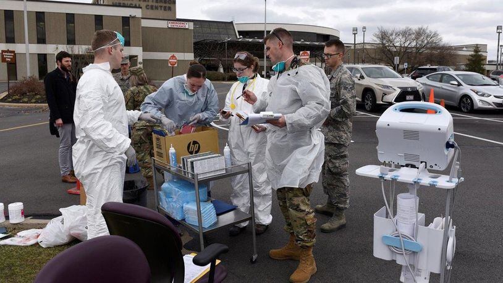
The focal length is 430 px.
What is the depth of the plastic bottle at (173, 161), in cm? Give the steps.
Opposite edges: (171, 144), (175, 179)
Real span ≈ 33.9 cm
Span in pixels = √((175 - 171)² + (179 - 144)²) = 35 px
Distance from the camera = focal length · real span / span in pixels = 430 · 33.9 / 35 = 416.5 cm
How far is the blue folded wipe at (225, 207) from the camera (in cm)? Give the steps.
Opposite edges: (213, 207), (236, 207)
Real span ≈ 23.6 cm
Span in pixels = 236 - 213 = 23 px
Distance from the camera = focal length · real span / span in pixels = 430 · 23.6 / 23 = 441.2 cm
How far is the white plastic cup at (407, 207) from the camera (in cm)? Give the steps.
Opposite edges: (407, 192), (407, 222)
Real span ≈ 19.0 cm
Span in pixels = 222 - 192 = 30 px
Distance from the camera = focal length · real span / span in pixels = 430 · 19.0 / 30 = 272.3 cm
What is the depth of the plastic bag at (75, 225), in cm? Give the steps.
Opposite edges: (79, 204), (79, 240)
Real span ≈ 34.8 cm
Span in pixels = 240 - 204 = 36 px
Distance from the camera = focal length · real span / span in pixels = 430 · 34.8 / 36 = 415.7 cm
